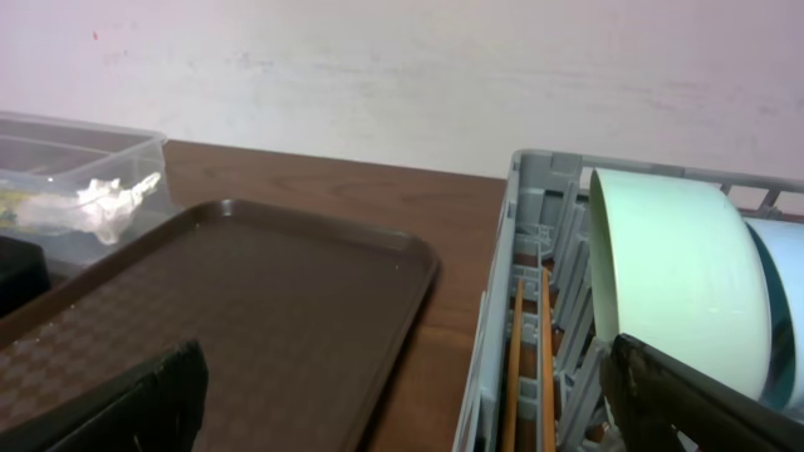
hmm, the wooden chopstick at (511,388)... left of my hand or right? right
How far must you still advance to be level with the wooden chopstick at (511,388)? I need it in inches. 5.0 inches
